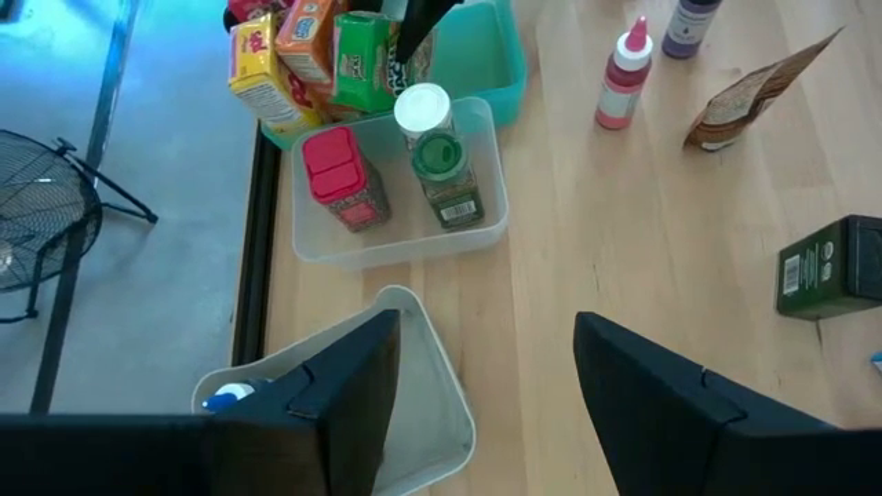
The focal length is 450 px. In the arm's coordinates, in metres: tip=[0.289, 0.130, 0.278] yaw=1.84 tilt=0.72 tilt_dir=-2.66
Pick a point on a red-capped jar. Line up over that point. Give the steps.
Red-capped jar: at (347, 190)
Where the gripper would land: (522, 389)
Gap right in the image ≈ -0.132 m
Gap up in the image ≈ 0.155 m
Image right, in the arm's axes = (cos(yaw), sin(yaw)) = (cos(1.84), sin(1.84)) = (-0.266, 0.964)
Image up, in the arm's axes = (-sin(yaw), cos(yaw)) = (-0.964, -0.266)
Move = gap right × image right + gap up × image up = -0.132 × (-0.266, 0.964) + 0.155 × (-0.964, -0.266) = (-0.114, -0.168) m
New position = tip + move = (0.289, 0.130) + (-0.114, -0.168) = (0.175, -0.038) m
Length of the move = √((-0.114)² + (-0.168)²) = 0.203 m
Lined up already (within 0.02 m)? 0.203 ≥ 0.02, so no
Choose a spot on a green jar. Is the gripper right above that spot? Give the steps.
Green jar: at (438, 159)
Where the gripper would land: (522, 389)
Gap right in the image ≈ -0.049 m
Gap up in the image ≈ 0.161 m
Image right, in the arm's axes = (cos(yaw), sin(yaw)) = (cos(1.84), sin(1.84)) = (-0.266, 0.964)
Image up, in the arm's axes = (-sin(yaw), cos(yaw)) = (-0.964, -0.266)
Move = gap right × image right + gap up × image up = -0.049 × (-0.266, 0.964) + 0.161 × (-0.964, -0.266) = (-0.142, -0.090) m
New position = tip + move = (0.289, 0.130) + (-0.142, -0.090) = (0.147, 0.040) m
Length of the move = √((-0.142)² + (-0.090)²) = 0.168 m
Lined up (within 0.02 m)? 0.168 ≥ 0.02, so no
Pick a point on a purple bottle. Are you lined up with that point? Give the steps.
Purple bottle: at (691, 28)
Where the gripper would land: (522, 389)
Gap right in the image ≈ 0.173 m
Gap up in the image ≈ 0.311 m
Image right, in the arm's axes = (cos(yaw), sin(yaw)) = (cos(1.84), sin(1.84)) = (-0.266, 0.964)
Image up, in the arm's axes = (-sin(yaw), cos(yaw)) = (-0.964, -0.266)
Move = gap right × image right + gap up × image up = 0.173 × (-0.266, 0.964) + 0.311 × (-0.964, -0.266) = (-0.346, 0.084) m
New position = tip + move = (0.289, 0.130) + (-0.346, 0.084) = (-0.057, 0.214) m
Length of the move = √((-0.346)² + 0.084²) = 0.356 m
Lined up (within 0.02 m)? 0.356 ≥ 0.02, so no
